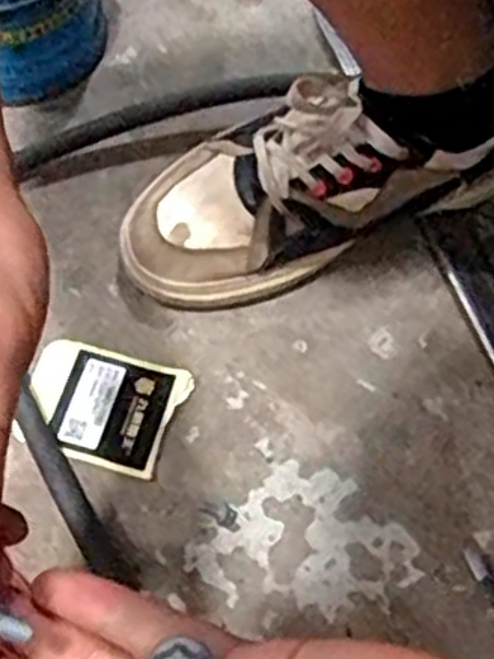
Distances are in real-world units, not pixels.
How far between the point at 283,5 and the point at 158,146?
16.2 cm

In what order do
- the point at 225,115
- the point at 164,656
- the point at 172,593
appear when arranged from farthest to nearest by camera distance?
the point at 225,115 > the point at 172,593 > the point at 164,656

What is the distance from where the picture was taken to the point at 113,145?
63.0 cm

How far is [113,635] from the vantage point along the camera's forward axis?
227 mm

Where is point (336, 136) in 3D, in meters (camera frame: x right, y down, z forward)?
(0.049, -0.107, 0.513)

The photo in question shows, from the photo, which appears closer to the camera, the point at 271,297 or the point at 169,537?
the point at 169,537

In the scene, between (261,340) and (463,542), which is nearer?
(463,542)

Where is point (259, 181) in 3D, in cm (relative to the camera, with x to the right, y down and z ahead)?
(0.7, -8.7, 54.5)

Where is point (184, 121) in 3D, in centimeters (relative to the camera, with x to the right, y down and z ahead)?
(-4.4, -14.4, 64.0)

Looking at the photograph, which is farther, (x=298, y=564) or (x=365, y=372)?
(x=365, y=372)

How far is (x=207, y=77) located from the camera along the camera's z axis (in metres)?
0.665

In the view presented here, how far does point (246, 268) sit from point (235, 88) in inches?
6.64

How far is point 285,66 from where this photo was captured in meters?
0.673

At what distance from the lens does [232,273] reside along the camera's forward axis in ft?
1.822

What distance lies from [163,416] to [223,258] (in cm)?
10.2

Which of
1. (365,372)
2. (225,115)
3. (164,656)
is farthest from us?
(225,115)

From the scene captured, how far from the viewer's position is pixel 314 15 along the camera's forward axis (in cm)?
69.1

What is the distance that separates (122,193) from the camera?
24.38 inches

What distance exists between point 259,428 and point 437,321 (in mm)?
134

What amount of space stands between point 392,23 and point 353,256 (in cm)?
18.9

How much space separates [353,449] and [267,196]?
0.516 ft

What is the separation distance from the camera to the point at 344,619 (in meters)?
0.493

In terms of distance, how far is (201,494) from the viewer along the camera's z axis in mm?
522
